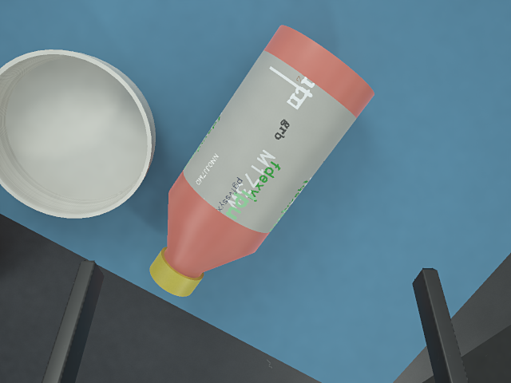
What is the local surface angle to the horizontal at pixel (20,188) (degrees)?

Approximately 88 degrees

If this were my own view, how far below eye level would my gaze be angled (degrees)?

Approximately 72 degrees

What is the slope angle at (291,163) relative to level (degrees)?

Approximately 20 degrees

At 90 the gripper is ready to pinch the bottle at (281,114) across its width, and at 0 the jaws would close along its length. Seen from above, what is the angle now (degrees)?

Approximately 56 degrees

